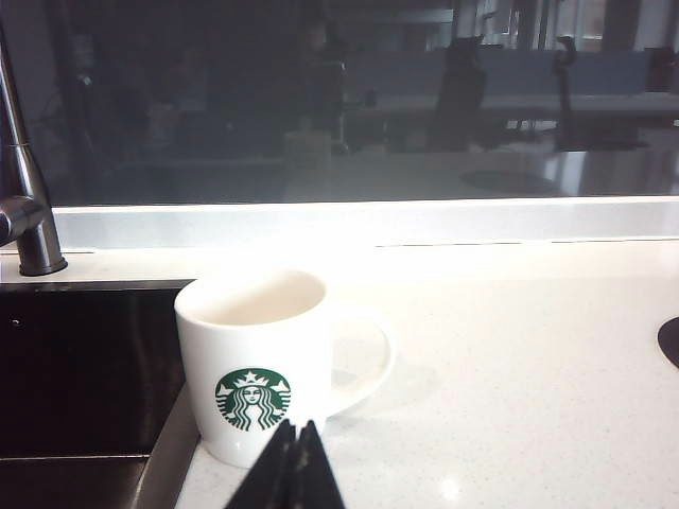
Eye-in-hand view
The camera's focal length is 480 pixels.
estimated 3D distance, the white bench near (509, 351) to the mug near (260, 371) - 21.8 centimeters
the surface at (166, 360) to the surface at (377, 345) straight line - 16.8 centimeters
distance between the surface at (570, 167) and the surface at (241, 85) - 42.4 centimeters
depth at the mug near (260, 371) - 26.2 centimeters
